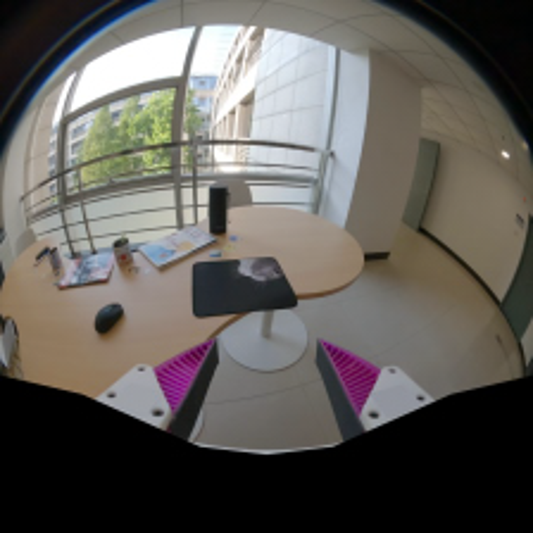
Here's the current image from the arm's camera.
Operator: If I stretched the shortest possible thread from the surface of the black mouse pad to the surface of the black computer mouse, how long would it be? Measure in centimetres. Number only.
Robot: 21.1
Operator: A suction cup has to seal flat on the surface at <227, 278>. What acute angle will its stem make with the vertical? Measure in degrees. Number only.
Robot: 1
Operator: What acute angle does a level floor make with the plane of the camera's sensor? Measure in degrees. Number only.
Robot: 55
